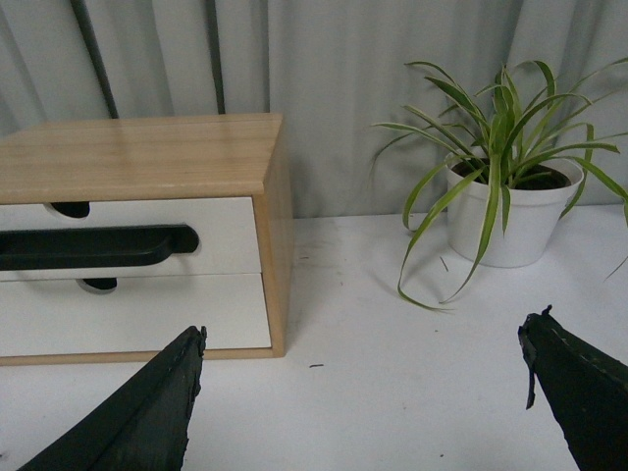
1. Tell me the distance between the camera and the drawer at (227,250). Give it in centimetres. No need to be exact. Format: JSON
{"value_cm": 36}
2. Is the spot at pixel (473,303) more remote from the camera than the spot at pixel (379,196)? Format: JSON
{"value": false}
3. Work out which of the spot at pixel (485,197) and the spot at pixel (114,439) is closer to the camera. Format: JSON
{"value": "spot at pixel (114,439)"}
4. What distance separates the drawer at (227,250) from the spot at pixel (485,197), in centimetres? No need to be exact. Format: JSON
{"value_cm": 34}
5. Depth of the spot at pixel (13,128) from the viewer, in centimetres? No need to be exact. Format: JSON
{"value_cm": 61}
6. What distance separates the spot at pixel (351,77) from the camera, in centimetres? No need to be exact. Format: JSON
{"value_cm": 58}
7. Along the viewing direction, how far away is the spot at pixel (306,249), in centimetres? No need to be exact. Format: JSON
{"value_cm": 63}
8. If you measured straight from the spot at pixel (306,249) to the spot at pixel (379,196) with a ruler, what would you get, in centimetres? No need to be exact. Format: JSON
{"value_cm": 17}
